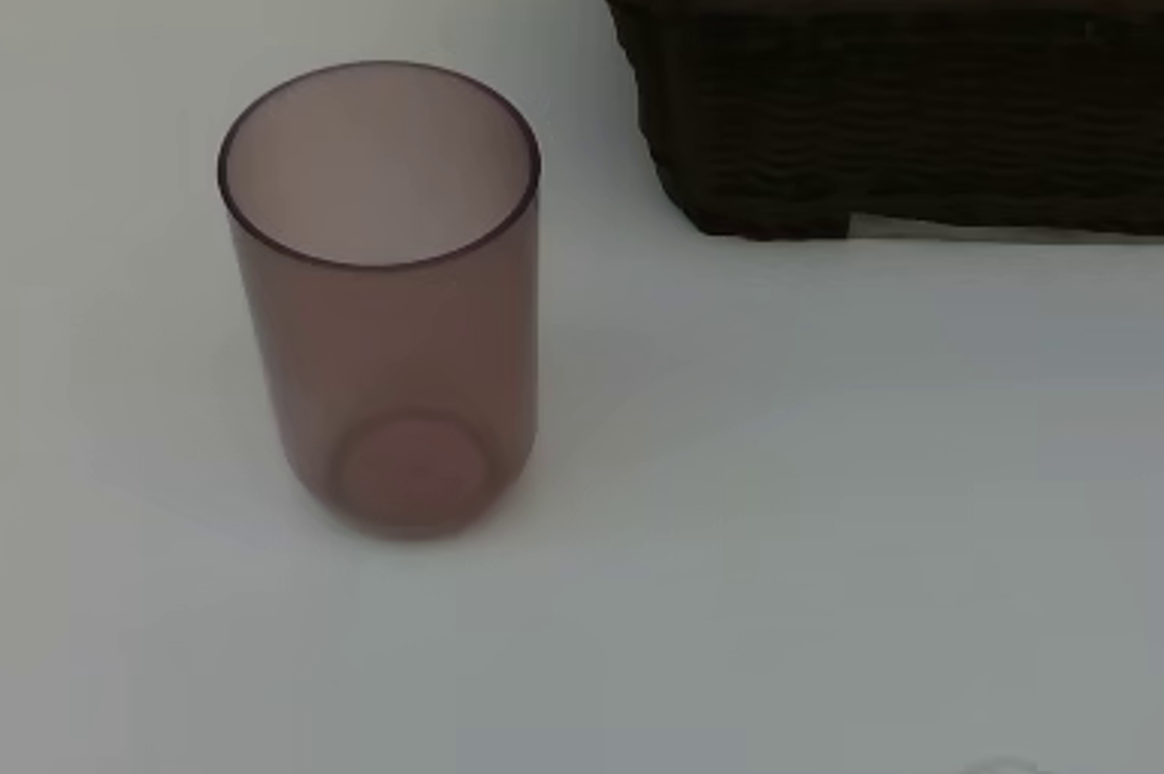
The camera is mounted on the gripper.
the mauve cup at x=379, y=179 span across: 0.063 metres
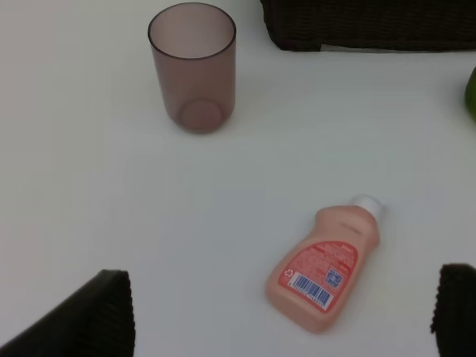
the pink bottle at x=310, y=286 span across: 0.047 metres
